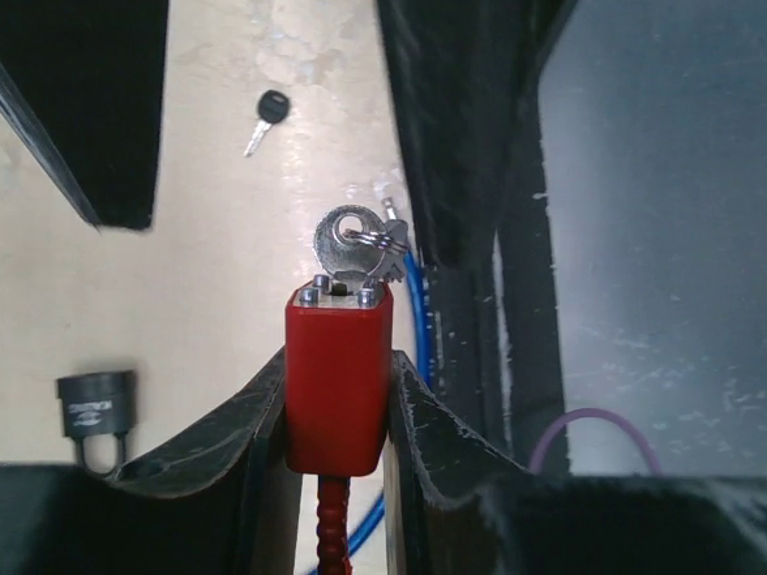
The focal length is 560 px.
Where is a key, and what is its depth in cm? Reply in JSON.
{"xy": [271, 108], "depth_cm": 49.5}
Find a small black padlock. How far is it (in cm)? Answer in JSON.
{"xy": [99, 393], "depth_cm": 44.1}
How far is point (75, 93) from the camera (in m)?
0.086
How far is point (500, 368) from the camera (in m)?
0.463
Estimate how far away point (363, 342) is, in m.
0.094
